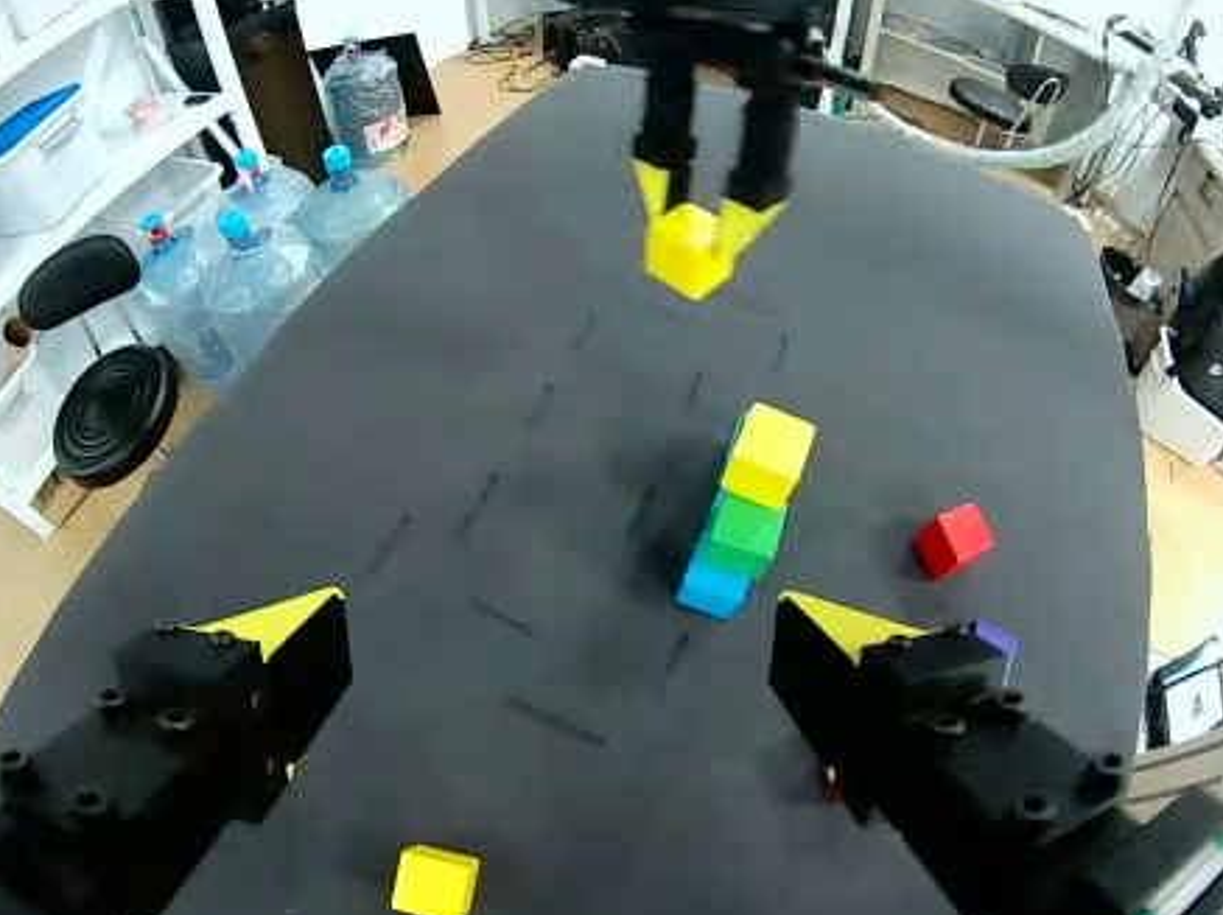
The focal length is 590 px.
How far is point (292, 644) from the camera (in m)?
0.08
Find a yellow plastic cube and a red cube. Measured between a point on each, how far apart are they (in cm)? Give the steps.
Yellow plastic cube: at (684, 258), depth ≈ 27.2 cm
Red cube: at (958, 538), depth ≈ 25.5 cm
Offset in the image plane ≈ 21.0 cm
Depth offset = 27.2 − 25.5 = 1.7 cm
Total distance = √(offset in the image plane² + depth offset²) = √(21.0² + 1.7²) = 21.1 cm
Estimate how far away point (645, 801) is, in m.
0.22
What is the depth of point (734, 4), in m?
0.15
